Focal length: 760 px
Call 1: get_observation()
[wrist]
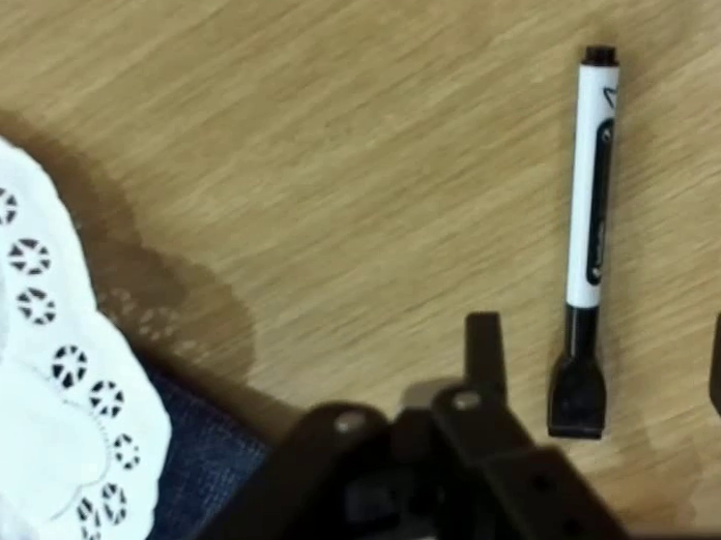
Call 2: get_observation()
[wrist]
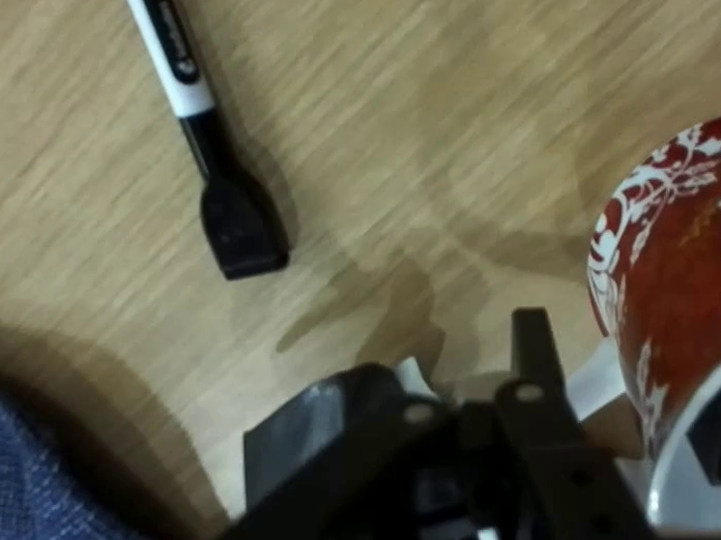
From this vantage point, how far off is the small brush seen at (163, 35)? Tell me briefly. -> Around 19 cm.
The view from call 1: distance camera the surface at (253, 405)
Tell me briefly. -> About 26 cm from the camera.
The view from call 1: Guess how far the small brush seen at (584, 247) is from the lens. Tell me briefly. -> Approximately 21 cm.
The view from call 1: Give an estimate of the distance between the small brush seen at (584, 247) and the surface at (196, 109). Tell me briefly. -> Approximately 12 cm.
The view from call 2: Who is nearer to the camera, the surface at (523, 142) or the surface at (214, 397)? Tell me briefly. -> The surface at (523, 142) is closer.
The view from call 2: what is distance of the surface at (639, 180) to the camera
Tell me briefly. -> Its depth is about 19 cm.
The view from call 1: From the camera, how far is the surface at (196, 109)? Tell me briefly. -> Looks like 23 cm.
